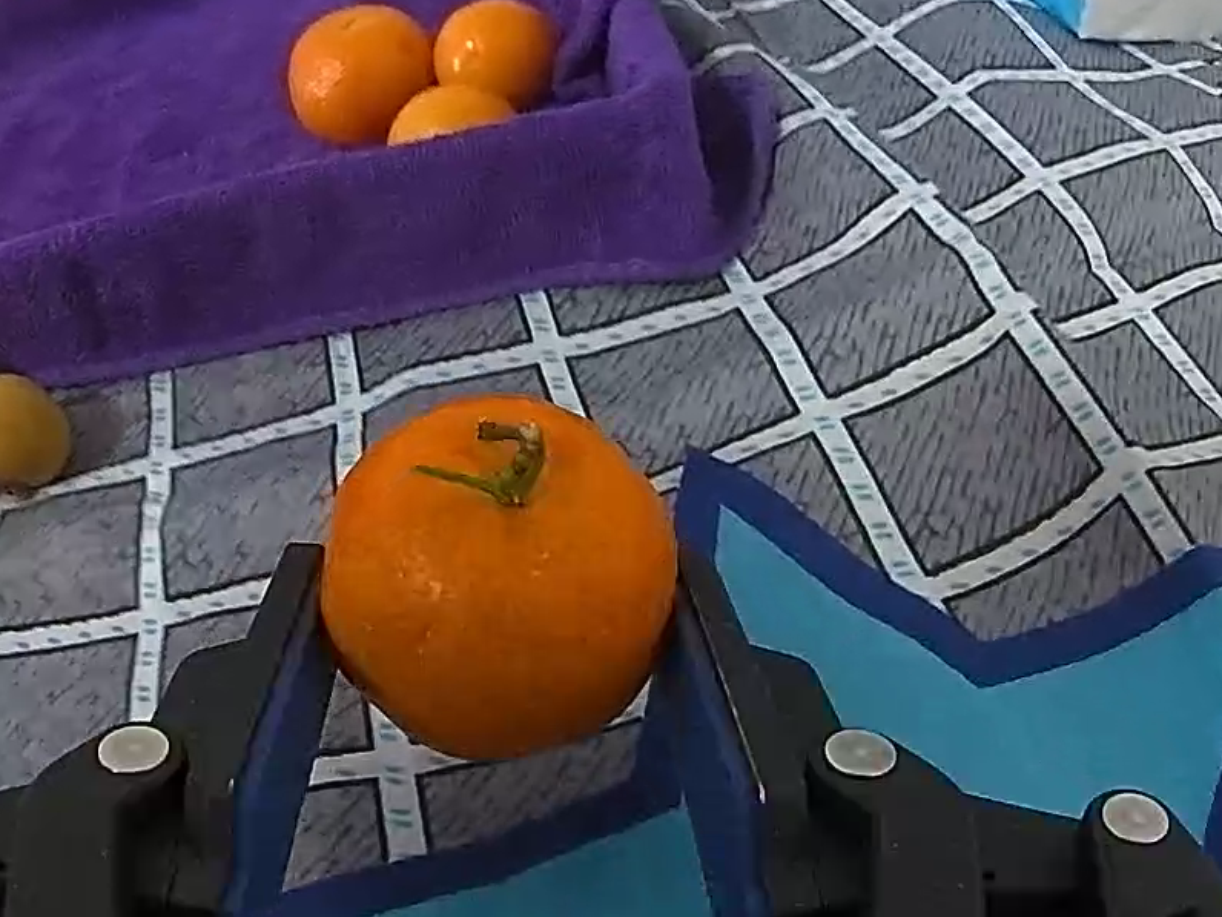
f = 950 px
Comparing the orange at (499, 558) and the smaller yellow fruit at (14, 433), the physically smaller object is the smaller yellow fruit.
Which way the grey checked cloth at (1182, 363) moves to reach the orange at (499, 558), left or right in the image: left.
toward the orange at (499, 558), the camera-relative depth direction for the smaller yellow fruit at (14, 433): closer
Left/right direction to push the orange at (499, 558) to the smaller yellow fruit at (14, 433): left.
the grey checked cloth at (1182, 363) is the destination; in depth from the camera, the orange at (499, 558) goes farther
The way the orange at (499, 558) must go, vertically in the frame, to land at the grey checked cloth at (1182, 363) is up.
